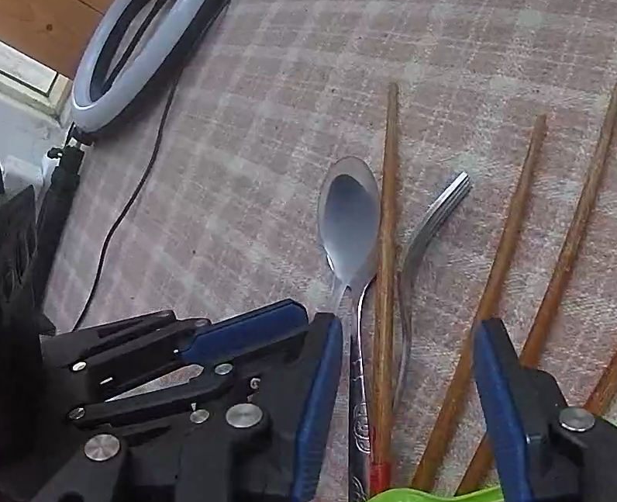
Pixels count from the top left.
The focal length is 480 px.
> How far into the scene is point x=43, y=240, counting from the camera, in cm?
46.4
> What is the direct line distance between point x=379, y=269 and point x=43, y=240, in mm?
419
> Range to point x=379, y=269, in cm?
19.5
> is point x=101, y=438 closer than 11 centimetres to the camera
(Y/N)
Y.
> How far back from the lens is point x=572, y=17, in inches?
6.6
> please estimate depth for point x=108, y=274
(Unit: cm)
37.6
